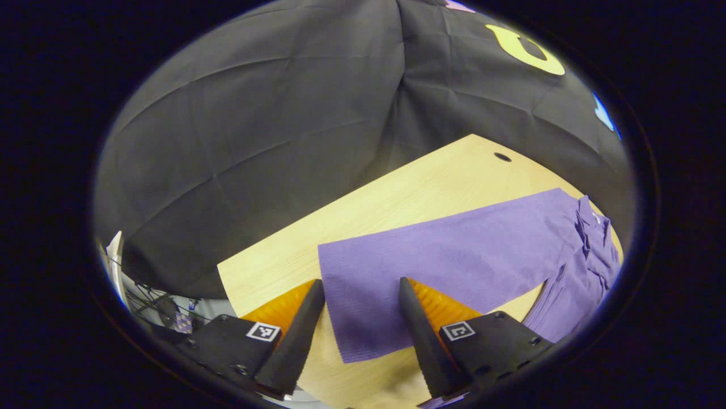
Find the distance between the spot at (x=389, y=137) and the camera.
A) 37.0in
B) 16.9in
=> A
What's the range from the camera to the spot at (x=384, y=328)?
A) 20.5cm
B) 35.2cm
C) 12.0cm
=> C
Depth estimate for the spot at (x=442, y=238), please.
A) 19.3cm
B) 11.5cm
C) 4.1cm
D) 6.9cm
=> A
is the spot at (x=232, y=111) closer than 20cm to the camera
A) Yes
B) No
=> B
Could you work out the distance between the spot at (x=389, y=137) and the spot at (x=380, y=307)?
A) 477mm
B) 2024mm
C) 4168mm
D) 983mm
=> D
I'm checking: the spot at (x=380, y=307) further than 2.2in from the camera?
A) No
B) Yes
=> B
